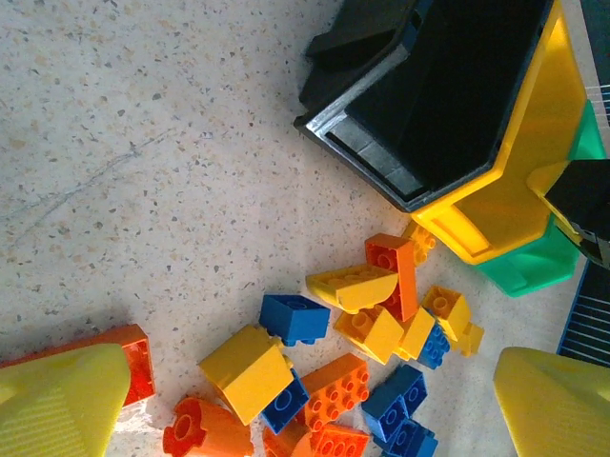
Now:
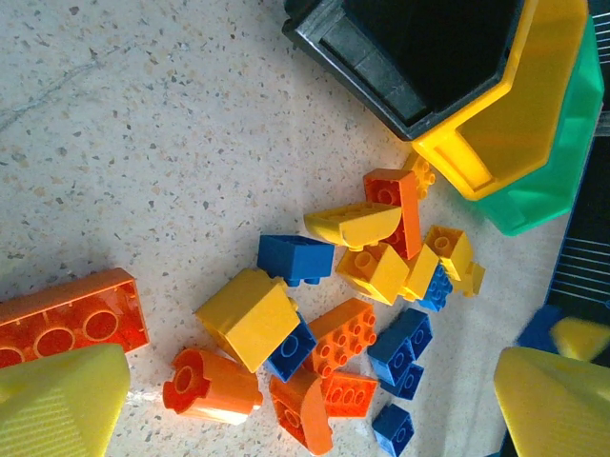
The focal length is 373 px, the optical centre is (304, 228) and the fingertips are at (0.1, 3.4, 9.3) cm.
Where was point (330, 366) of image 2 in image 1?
[321, 420]
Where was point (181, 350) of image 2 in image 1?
[183, 398]
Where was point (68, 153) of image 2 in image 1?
[103, 227]
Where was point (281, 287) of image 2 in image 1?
[278, 347]
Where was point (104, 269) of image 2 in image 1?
[123, 324]
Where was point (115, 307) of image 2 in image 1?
[129, 361]
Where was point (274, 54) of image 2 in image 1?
[286, 137]
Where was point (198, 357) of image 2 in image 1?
[197, 407]
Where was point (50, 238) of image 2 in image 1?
[80, 297]
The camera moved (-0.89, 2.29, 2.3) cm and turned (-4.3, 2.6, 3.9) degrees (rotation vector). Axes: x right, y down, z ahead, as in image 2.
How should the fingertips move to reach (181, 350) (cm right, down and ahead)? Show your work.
Same point in image 1: (183, 398)
Lens distortion: small
Without the rotation = (183, 398) rotated by (4.3, -2.6, -3.9) degrees = (179, 376)
Parallax in y = 376 - 350 = 26 px
Pixels from centre = 376 - 228 = 148 px
Depth = (focal length · move down - pixels from centre · move ahead) / parallax = (373 · 2.29 - 148 · 2.3) / 26 = (854.17 - 340.4) / 26 = 513.77 / 26 = 19.8 cm
Right of the camera = (x - centre x) · depth / focal length = (181 - 304) · 19.8 / 373 = -6.5 cm
Down from the camera = (y - centre y) · depth / focal length = (350 - 228) · 19.8 / 373 = 6.5 cm
From the fingertips = (right, down, depth) - fingertips = (-6.5, 6.5, 19.8) - (0.1, 3.4, 9.3) = (-6.6, 3.1, 10.5) cm
Is that point where the fingertips would close? no
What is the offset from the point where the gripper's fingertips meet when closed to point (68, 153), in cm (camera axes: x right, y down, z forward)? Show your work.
Same point in image 1: (103, 227)
Lens distortion: small
Without the rotation = (103, 227) rotated by (4.3, -2.6, -3.9) degrees = (80, 213)
Parallax in y = 213 - 153 = 60 px
Pixels from centre = 213 - 228 = -15 px
Depth = (focal length · move down - pixels from centre · move ahead) / parallax = (373 · 2.29 - (-15) · 2.3) / 60 = (854.17 - (-34.5)) / 60 = 888.67 / 60 = 14.8 cm
Right of the camera = (x - centre x) · depth / focal length = (68 - 304) · 14.8 / 373 = -9.4 cm
Down from the camera = (y - centre y) · depth / focal length = (153 - 228) · 14.8 / 373 = -3.0 cm
From the fingertips = (right, down, depth) - fingertips = (-9.4, -3.0, 14.8) - (0.1, 3.4, 9.3) = (-9.5, -6.4, 5.5) cm
Is that point where the fingertips would close? no
